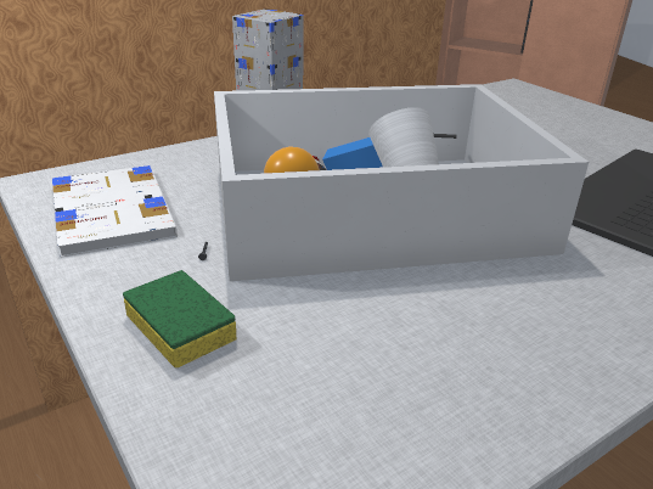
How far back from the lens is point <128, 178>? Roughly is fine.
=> ~84 centimetres.
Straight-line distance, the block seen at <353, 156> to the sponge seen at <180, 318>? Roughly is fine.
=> ~31 centimetres.
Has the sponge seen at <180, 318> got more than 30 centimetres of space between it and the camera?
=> Yes.
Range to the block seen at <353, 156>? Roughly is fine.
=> ~74 centimetres.
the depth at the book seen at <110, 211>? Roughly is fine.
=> ~75 centimetres.
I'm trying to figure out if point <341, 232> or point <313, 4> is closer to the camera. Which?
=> Point <341, 232>.
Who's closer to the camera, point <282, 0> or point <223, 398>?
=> Point <223, 398>.
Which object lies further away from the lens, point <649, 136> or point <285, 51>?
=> Point <649, 136>.
